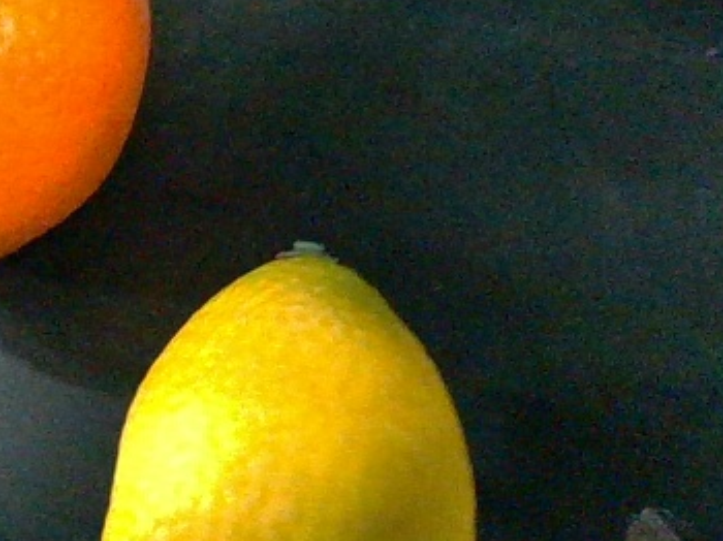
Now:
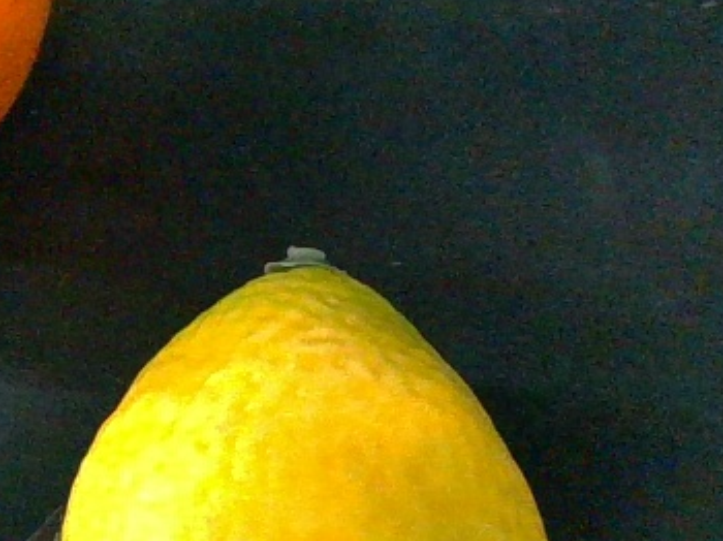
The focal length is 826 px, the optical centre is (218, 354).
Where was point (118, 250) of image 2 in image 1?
[198, 282]
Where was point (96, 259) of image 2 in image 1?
[180, 289]
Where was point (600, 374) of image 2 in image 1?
[613, 378]
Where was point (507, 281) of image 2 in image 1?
[530, 300]
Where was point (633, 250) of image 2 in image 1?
[642, 270]
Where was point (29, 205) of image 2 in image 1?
[125, 246]
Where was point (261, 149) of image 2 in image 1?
[317, 194]
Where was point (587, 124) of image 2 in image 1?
[601, 162]
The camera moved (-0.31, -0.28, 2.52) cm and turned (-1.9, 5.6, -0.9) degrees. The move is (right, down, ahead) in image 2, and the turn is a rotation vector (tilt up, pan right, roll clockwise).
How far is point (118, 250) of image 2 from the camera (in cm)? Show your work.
Match in image 1: (198, 282)
Lens distortion: small
With the camera's turn undone = (198, 282) rotated by (1.9, -5.6, 0.9) degrees = (118, 253)
Parallax in y = 253 - 250 = 3 px, too small to triangulate
Depth by eye ≈ 13.5 cm
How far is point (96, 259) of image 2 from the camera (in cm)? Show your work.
Match in image 1: (180, 289)
Lens distortion: small
With the camera's turn undone = (180, 289) rotated by (1.9, -5.6, 0.9) degrees = (99, 259)
Parallax in x = 99 - 96 = 3 px, too small to triangulate
Depth by eye ≈ 13.5 cm
